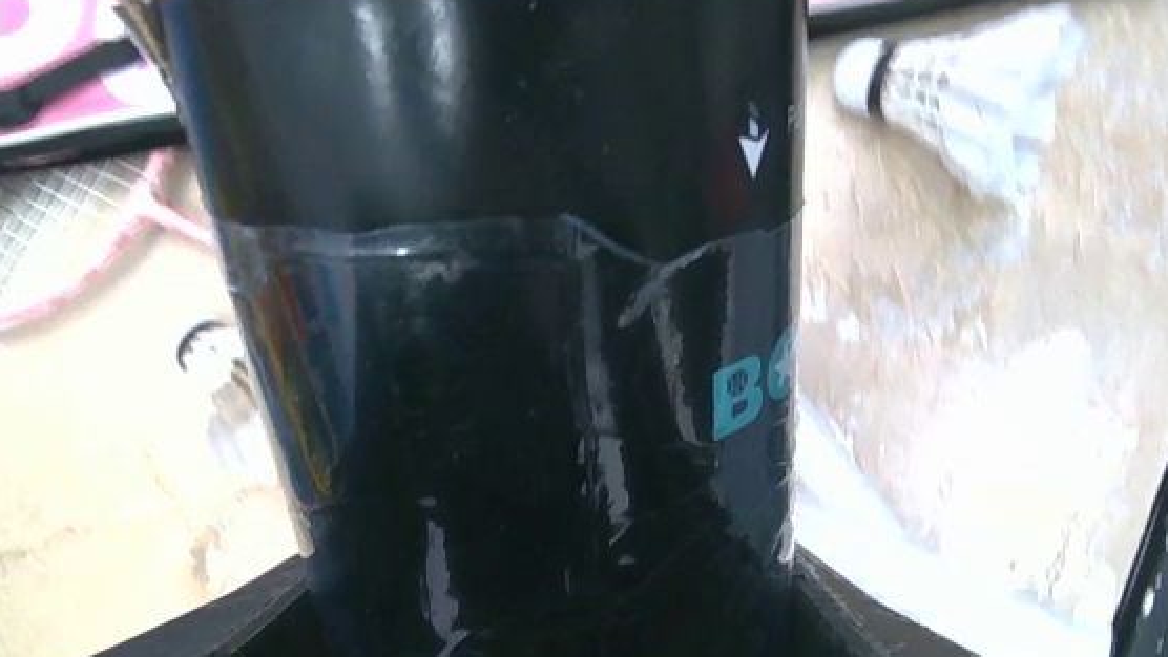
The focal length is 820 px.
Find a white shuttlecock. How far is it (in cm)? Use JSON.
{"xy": [971, 93], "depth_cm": 28.3}
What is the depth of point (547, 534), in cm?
8.7
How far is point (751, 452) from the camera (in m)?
0.10
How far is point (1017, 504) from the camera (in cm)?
30.2
